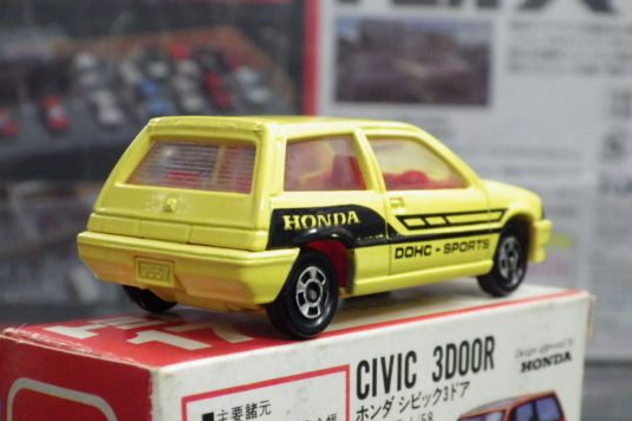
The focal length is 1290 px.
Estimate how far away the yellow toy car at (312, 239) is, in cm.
16.8
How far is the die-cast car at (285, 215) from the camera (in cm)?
16.8
